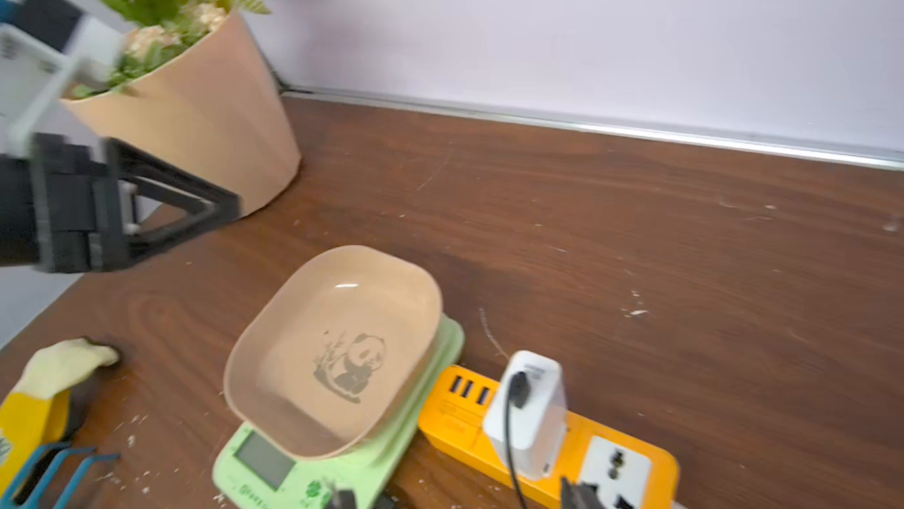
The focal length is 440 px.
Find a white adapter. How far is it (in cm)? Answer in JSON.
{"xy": [537, 418], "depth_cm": 23.2}
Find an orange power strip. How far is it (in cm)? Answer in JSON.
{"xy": [462, 393], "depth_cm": 31.0}
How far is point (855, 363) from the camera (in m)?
0.28
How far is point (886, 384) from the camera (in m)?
0.27
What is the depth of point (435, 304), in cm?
31.9
